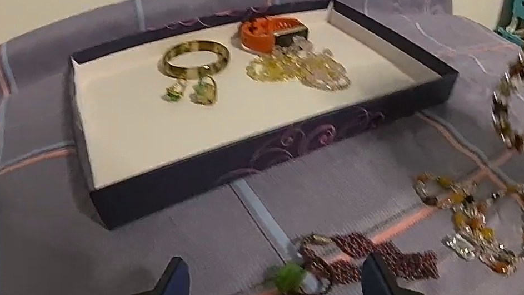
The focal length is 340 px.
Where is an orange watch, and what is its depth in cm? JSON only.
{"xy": [255, 39], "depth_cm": 30.2}
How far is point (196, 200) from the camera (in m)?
0.190
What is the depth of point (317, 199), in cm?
19.5
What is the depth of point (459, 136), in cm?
24.6
